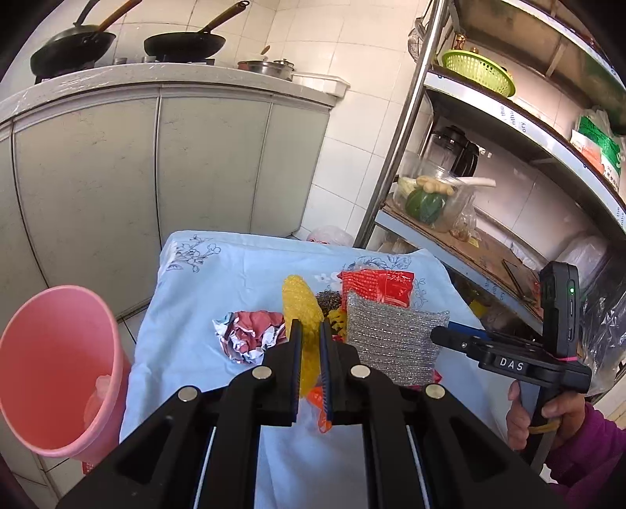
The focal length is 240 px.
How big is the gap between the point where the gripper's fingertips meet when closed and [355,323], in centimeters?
8.7

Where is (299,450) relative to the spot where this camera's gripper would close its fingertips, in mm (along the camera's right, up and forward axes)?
(-10, -126, 35)

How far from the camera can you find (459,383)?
0.255 m

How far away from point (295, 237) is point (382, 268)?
98.5 cm

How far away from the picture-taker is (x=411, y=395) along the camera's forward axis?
6.9cm

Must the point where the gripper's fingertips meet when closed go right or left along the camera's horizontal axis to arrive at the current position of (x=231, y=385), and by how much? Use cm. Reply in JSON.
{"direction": "left", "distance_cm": 2.6}

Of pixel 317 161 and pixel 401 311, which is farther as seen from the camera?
pixel 317 161

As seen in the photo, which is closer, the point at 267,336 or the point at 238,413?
the point at 238,413

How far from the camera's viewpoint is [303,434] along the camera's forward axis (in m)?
0.179

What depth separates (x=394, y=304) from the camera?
0.240m

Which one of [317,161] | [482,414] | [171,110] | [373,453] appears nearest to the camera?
[373,453]

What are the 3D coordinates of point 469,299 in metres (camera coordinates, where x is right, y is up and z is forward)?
(0.593, -0.127, 0.759)

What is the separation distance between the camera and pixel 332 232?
3.721 feet

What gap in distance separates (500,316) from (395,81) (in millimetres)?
1045

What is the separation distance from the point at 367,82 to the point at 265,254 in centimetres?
93.3

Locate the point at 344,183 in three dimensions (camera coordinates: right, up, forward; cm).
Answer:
(15.3, 38.5, 107.1)

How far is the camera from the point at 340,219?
1.163 m

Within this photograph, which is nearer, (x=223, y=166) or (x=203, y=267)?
(x=203, y=267)

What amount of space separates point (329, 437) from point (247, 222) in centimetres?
87.8

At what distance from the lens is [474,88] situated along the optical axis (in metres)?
0.330

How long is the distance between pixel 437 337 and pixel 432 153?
2.400 feet

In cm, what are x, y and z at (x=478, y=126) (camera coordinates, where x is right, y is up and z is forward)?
(57.4, 47.9, 57.5)

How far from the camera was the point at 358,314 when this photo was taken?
8.37 inches

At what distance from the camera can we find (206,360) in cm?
21.3

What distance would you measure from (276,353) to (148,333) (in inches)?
7.69

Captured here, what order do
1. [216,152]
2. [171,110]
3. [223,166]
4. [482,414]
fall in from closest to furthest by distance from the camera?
[482,414]
[171,110]
[216,152]
[223,166]

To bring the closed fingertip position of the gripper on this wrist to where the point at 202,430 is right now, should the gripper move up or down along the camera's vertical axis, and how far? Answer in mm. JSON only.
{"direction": "down", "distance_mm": 18}
